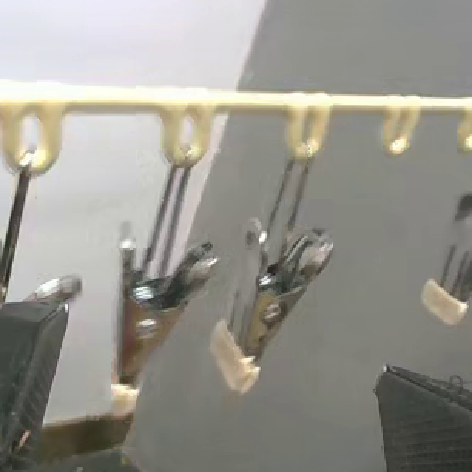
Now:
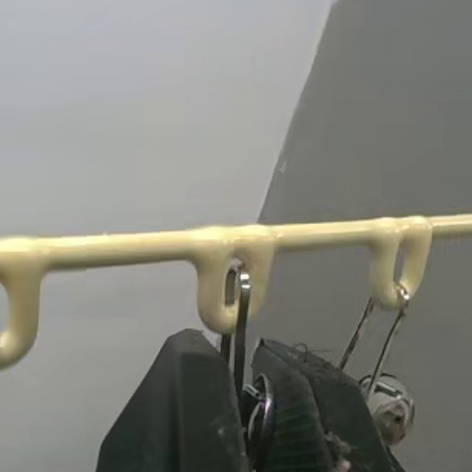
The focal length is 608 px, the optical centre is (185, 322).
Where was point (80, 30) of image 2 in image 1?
out of view
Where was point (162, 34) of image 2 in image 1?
out of view
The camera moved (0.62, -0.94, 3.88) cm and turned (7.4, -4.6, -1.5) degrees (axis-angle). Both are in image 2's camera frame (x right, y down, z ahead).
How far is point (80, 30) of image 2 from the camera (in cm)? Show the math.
Same point in image 1: out of view, so can't triangulate
Depth by eye: about 60.3 cm
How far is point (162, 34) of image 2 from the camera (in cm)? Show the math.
Same point in image 1: out of view, so can't triangulate
Depth by eye: about 65.2 cm
